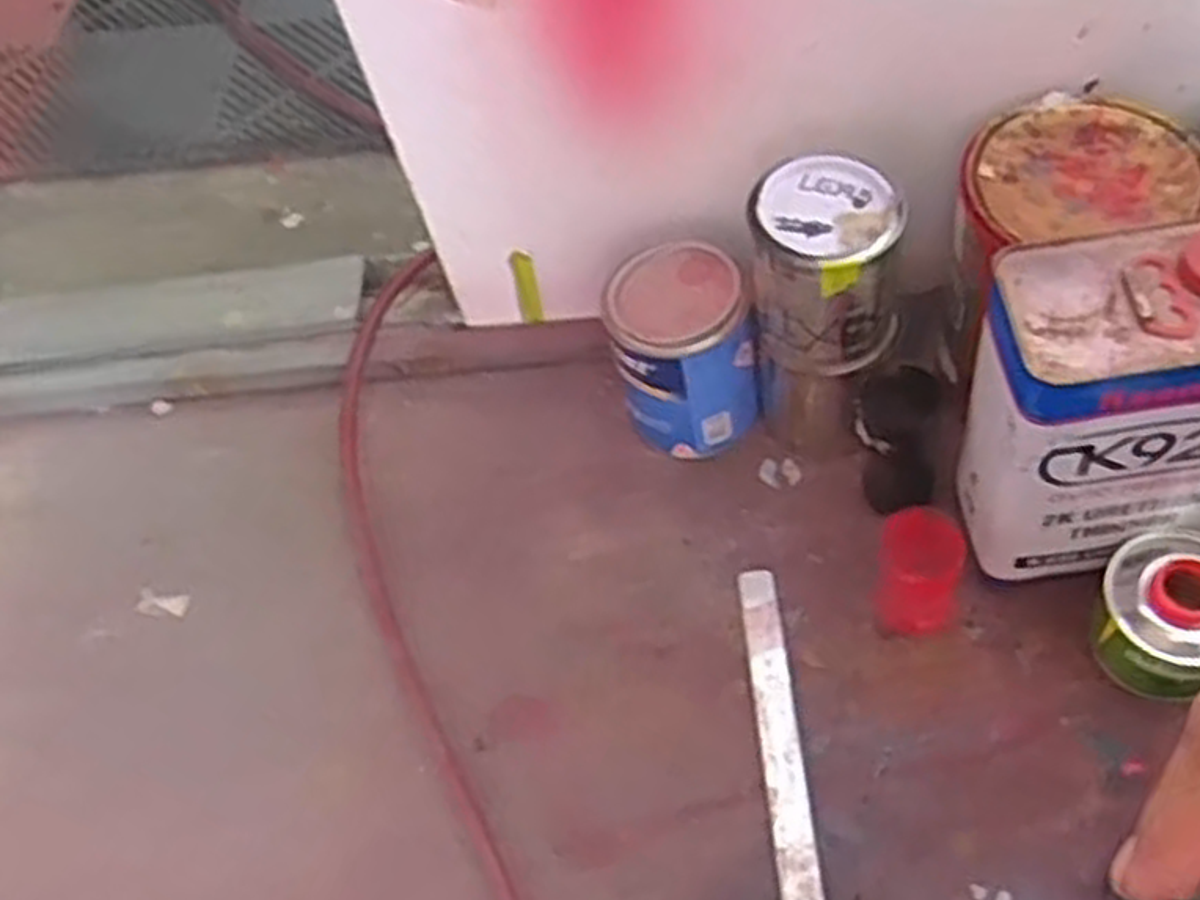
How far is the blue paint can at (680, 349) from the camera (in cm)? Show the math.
Endpoints: (683, 240), (683, 459)
Actual span ≈ 16.7 cm
Span in the image = 459 - 240 = 219 px
Focal length ≈ 1150 px
Depth = focal length × actual span / span in the image = 1150 × 16.7 / 219 = 87.7 cm
